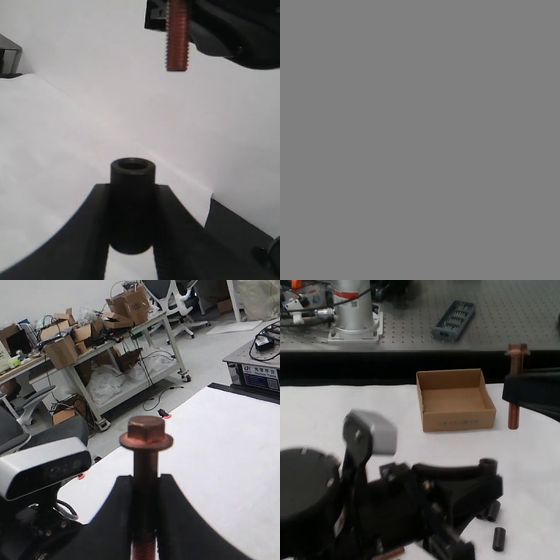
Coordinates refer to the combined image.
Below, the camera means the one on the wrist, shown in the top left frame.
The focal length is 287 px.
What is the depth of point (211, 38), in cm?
15.2
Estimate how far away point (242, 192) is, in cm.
68.1
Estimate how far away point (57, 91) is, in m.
0.791
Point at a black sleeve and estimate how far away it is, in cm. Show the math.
Location: (133, 204)
Edge pixels: (132, 157), (132, 254)
Size in pixels = 254 - 157 = 97 px
Real size ≈ 3.5 cm
Depth = focal length × real size / size in pixels = 287 × 3.5 / 97 = 10.4 cm
